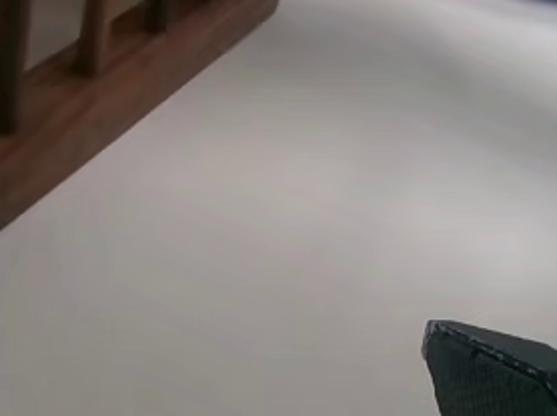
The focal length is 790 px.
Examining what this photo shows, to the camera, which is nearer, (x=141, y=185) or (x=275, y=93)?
(x=141, y=185)

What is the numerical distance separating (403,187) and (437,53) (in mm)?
98

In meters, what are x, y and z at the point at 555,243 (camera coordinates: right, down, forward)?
(0.084, 0.012, 0.261)

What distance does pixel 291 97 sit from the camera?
0.28m

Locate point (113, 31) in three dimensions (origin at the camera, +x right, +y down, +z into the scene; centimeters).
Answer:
(-5.0, -5.4, 24.1)

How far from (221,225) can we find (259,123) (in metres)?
0.06

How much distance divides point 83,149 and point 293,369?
0.275 feet

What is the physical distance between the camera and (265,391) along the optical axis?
0.590ft

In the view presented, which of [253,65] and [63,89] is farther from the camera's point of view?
[253,65]

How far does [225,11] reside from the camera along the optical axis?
0.27m

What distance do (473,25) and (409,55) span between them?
0.176ft

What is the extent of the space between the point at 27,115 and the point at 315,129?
4.13 inches

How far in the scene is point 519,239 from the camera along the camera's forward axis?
257 mm

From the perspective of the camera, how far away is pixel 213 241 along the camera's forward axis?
0.21 meters

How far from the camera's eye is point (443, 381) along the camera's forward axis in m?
0.10

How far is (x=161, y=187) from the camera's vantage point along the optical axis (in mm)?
225

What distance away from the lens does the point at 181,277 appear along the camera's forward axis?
7.89 inches

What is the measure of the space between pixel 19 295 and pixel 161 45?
98 mm

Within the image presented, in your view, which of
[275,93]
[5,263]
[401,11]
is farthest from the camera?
[401,11]

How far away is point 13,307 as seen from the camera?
0.576 ft

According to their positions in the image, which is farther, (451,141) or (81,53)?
(451,141)

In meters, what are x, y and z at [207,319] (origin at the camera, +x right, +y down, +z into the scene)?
(-0.017, 0.027, 0.192)

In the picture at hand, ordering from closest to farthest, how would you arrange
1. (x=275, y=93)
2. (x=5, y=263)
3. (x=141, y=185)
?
(x=5, y=263)
(x=141, y=185)
(x=275, y=93)
